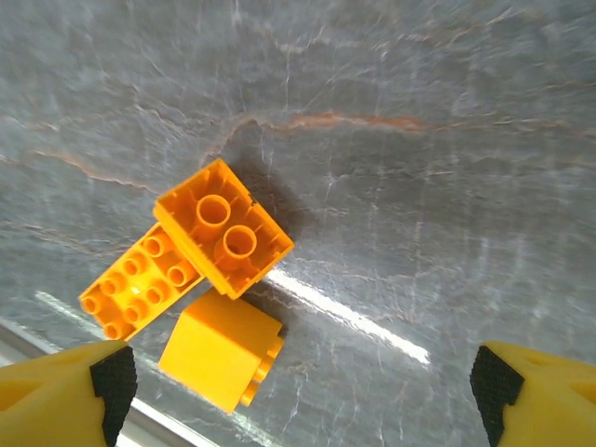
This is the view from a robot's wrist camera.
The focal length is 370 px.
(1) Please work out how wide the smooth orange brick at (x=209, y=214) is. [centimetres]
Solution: 4.7 centimetres
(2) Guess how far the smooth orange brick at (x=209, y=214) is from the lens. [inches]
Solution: 5.7 inches
